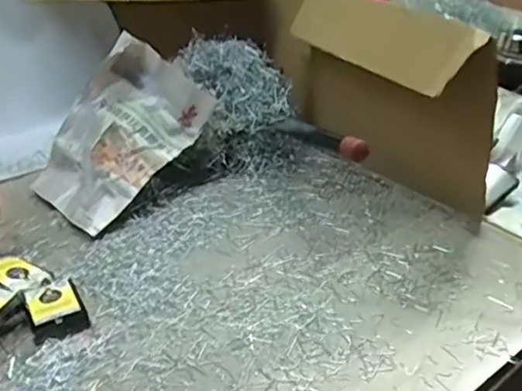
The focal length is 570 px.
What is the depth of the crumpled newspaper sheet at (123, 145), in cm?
79.8
